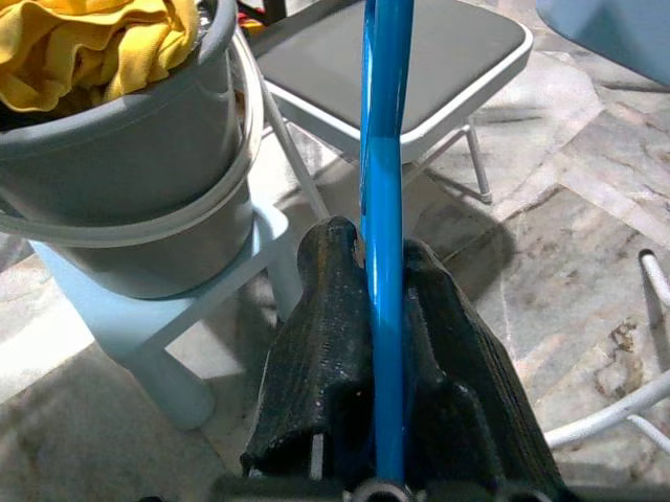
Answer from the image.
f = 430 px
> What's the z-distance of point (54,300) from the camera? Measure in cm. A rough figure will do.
Estimated at 89 cm.
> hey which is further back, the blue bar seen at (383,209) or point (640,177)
Probably point (640,177).
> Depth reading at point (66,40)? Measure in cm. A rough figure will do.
Its depth is about 29 cm.
